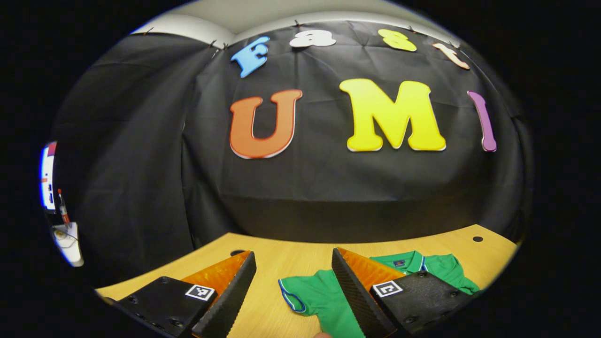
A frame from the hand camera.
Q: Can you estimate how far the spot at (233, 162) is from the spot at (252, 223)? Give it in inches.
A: 10.5 in or so.
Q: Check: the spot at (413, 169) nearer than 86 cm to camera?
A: Yep.
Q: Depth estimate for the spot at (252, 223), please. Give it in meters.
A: Approximately 0.495 m.
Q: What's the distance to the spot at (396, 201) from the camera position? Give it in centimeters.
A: Depth: 37.1 cm.
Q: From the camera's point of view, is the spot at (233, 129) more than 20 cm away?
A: Yep.
